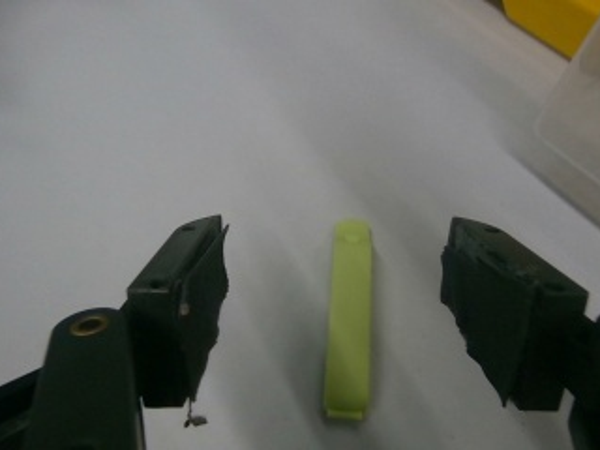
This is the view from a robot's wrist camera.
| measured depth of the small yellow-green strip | 12.2 cm |
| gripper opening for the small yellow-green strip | 1.2 cm |
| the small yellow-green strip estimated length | 6.8 cm |
